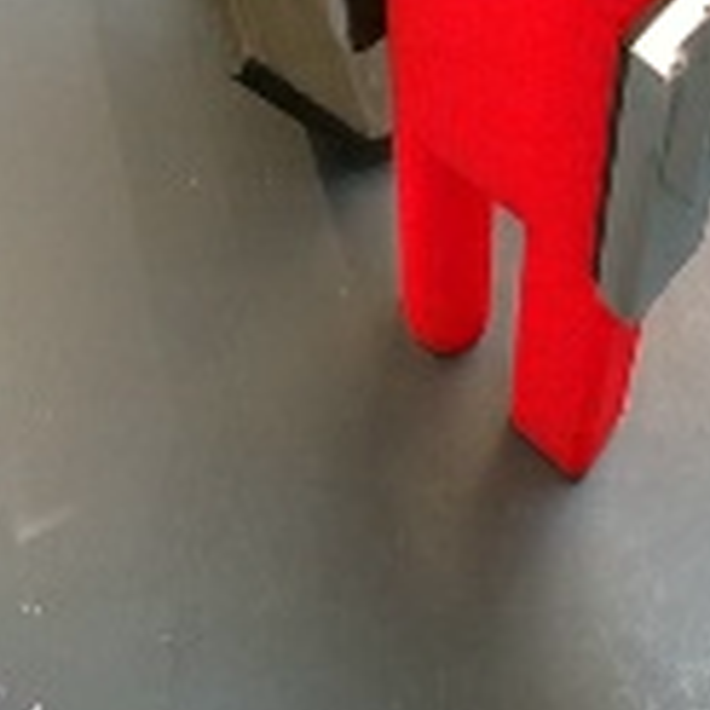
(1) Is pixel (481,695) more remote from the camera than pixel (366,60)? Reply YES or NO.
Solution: NO
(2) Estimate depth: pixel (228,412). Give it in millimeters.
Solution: 198 mm
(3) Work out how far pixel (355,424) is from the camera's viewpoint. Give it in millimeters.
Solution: 195 mm
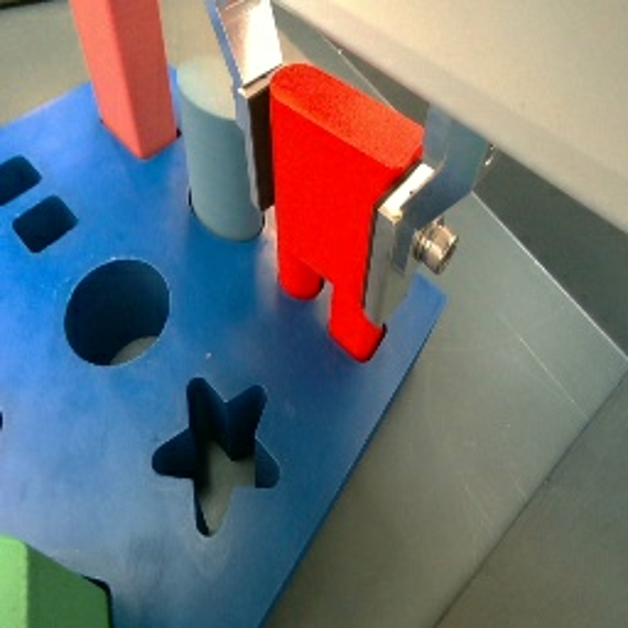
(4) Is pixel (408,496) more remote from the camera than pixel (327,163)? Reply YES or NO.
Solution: YES
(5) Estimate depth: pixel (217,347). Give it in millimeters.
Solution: 162 mm
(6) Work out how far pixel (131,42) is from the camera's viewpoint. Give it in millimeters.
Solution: 174 mm
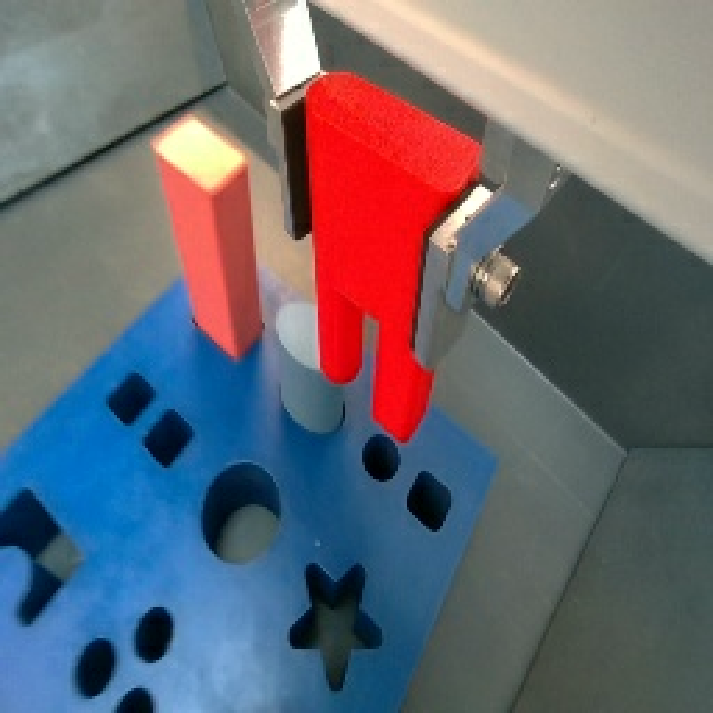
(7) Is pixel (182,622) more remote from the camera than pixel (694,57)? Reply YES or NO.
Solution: YES
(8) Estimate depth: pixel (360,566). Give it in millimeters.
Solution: 230 mm
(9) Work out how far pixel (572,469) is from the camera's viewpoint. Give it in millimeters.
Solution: 319 mm
